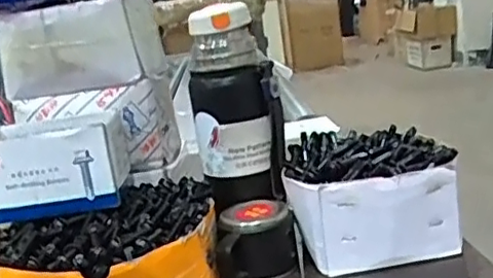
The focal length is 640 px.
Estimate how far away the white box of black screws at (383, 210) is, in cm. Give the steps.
Edge pixels: (287, 201), (458, 201)
Real size ≈ 15.7 cm
Size in pixels = 458 − 287 = 171 px
Depth = focal length × real size / size in pixels = 640 × 15.7 / 171 = 58.8 cm
